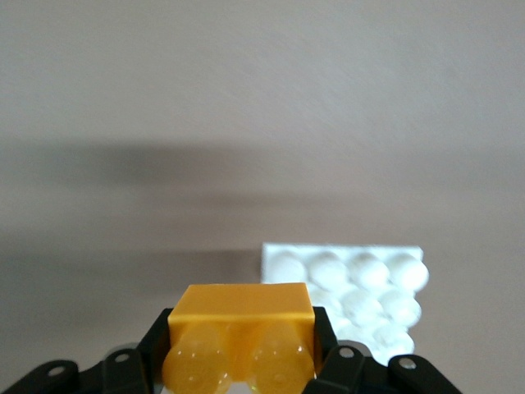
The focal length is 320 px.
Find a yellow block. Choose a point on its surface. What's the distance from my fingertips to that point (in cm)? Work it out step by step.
Where the fingertips would meet: pixel (245, 320), depth ≈ 16.4 cm
Yellow block: pixel (235, 332), depth ≈ 12.9 cm
Forward = object depth − fingertip depth = 12.9 − 16.4 = -3.5 cm
Right of the fingertips ≈ -0.2 cm
Down from the fingertips ≈ -0.8 cm
Straight-line distance = √(forward² + right² + down²) = √((-3.5)² + (-0.2)² + (-0.8)²) = 3.6 cm
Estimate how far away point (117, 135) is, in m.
0.220
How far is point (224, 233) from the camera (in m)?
0.245
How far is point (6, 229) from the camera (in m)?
0.230
